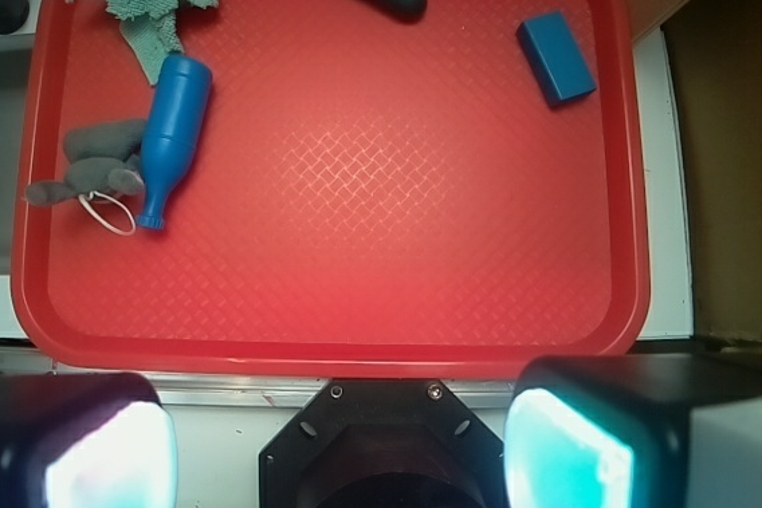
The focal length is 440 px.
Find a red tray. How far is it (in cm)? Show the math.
Location: (356, 316)
Edges: (23, 148), (640, 157)
Apparent size = √((640 - 23)² + (157 - 148)²) = 617 px
Real size ≈ 42.1 cm
Distance from the camera = focal length × real size / apparent size = 440 × 42.1 / 617 = 30.0 cm
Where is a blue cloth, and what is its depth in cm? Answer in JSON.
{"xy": [152, 3], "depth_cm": 28.7}
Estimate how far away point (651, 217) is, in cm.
29.8
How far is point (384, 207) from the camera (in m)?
0.30
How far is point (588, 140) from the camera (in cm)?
30.2
